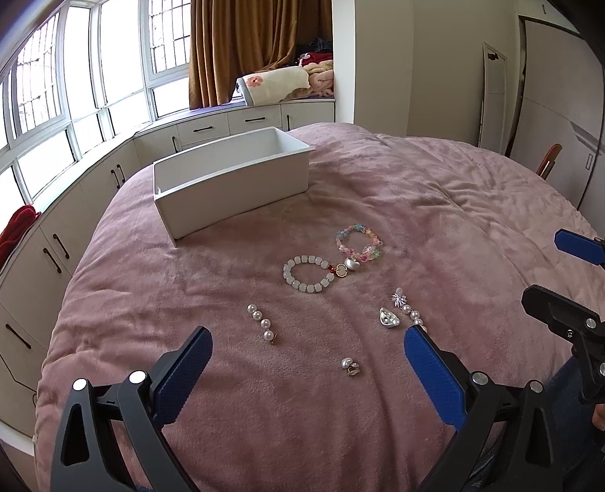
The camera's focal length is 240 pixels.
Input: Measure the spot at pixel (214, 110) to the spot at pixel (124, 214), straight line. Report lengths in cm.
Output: 122.4 cm
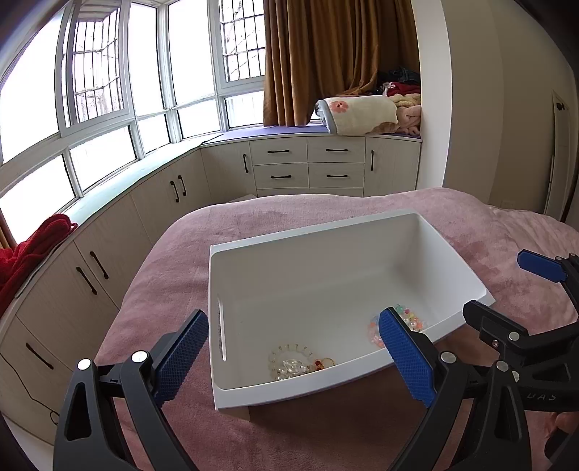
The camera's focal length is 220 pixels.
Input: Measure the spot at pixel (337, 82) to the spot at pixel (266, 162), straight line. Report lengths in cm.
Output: 89.0 cm
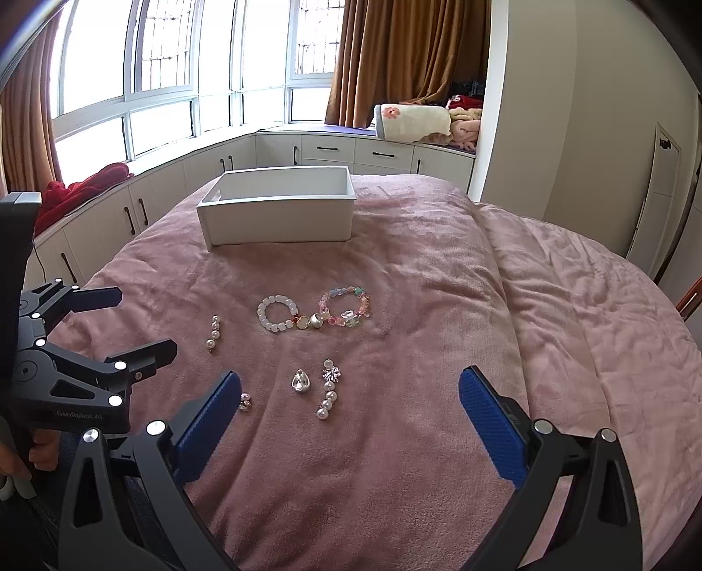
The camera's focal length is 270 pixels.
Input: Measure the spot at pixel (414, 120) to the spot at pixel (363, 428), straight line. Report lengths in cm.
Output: 155.3 cm
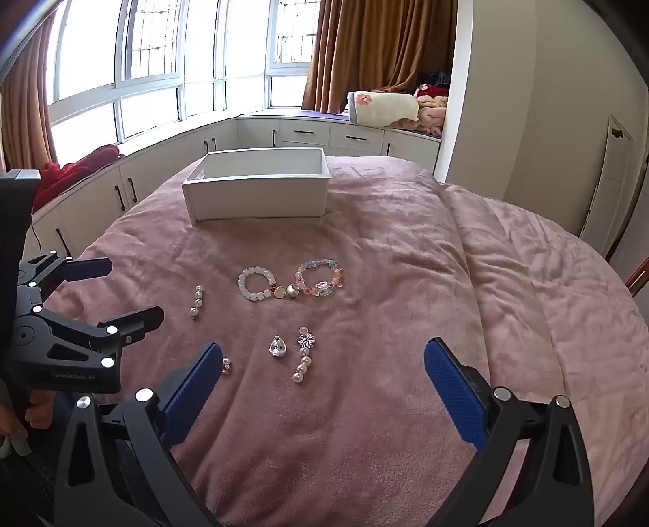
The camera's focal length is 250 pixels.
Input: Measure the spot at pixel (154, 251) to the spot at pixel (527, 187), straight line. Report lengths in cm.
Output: 173.8 cm
